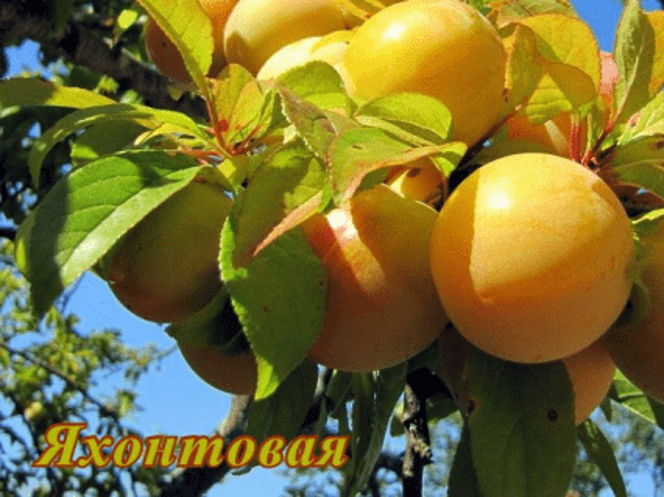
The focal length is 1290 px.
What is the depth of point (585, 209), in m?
0.235
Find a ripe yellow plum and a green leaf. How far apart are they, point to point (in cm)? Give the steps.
Ripe yellow plum: at (532, 257), depth ~ 23.2 cm
Green leaf: at (92, 217), depth ~ 23.8 cm
Gap in the image plane ~ 8.1 cm
Depth gap = 23.8 - 23.2 = 0.6 cm
Distance = sqrt(gap in the image plane**2 + depth gap**2) = sqrt(8.1**2 + 0.6**2) = 8.1 cm
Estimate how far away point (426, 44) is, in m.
0.262
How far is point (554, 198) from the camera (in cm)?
23.5
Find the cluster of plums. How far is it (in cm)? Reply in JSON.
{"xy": [483, 229], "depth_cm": 23.3}
